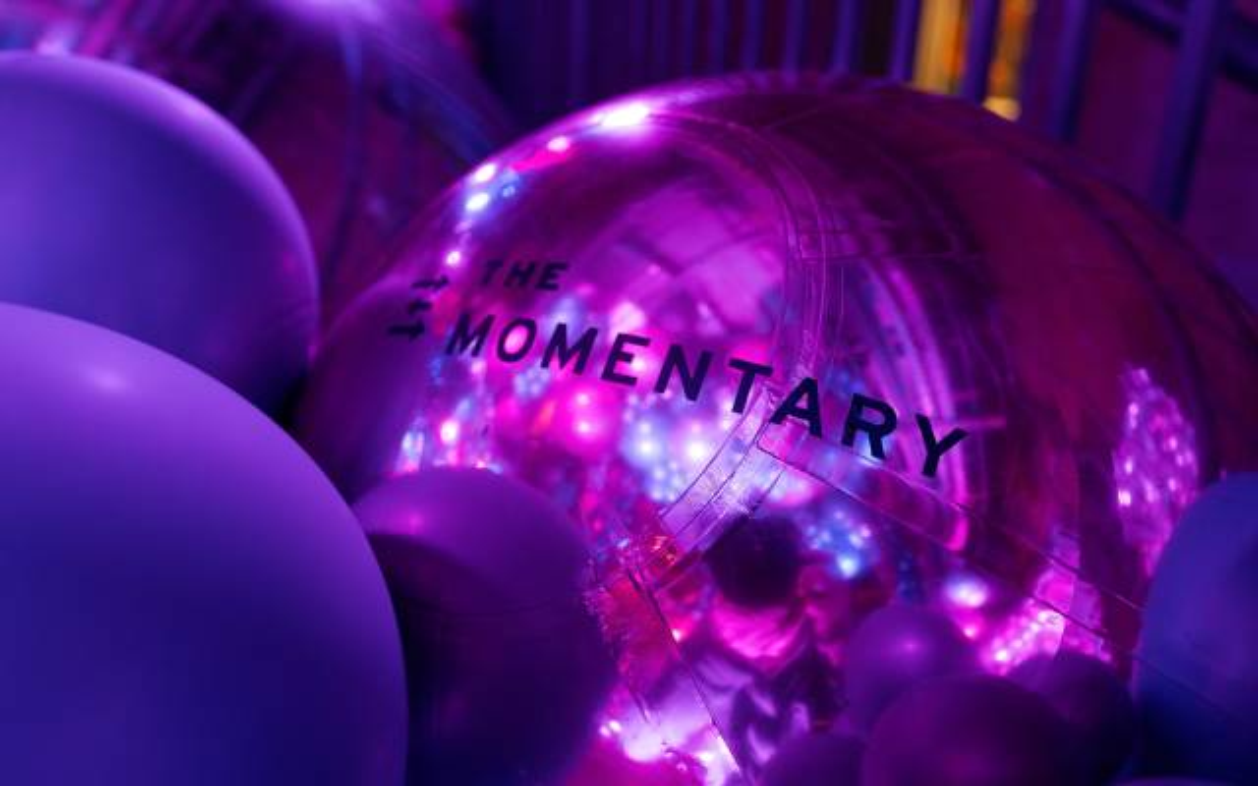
Q1. distance camera the purple balloon at <901, 657>
A1. Around 1.81 metres

